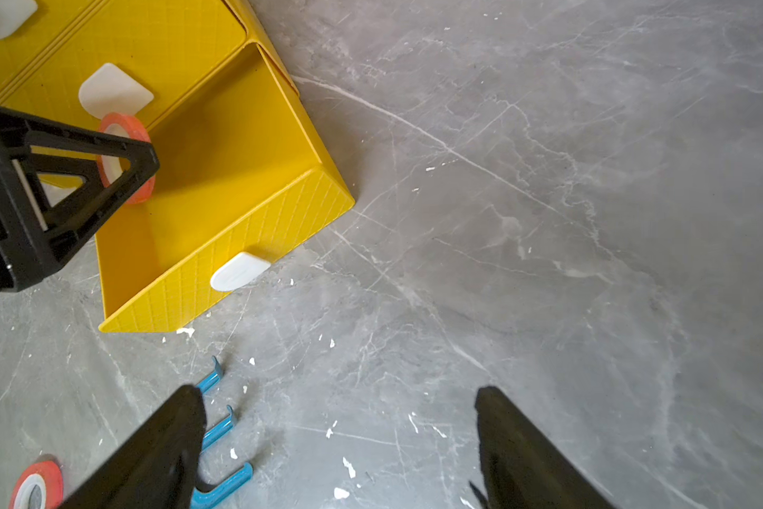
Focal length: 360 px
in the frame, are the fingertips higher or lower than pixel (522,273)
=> lower
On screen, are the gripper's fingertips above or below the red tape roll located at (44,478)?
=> above
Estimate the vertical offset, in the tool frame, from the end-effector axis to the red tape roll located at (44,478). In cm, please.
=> down by 23.4
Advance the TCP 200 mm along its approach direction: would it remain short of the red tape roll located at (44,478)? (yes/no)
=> no
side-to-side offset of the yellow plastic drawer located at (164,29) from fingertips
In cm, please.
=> left by 10.9
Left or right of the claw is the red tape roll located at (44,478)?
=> left
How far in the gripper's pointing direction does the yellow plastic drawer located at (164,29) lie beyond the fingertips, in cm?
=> 18.5
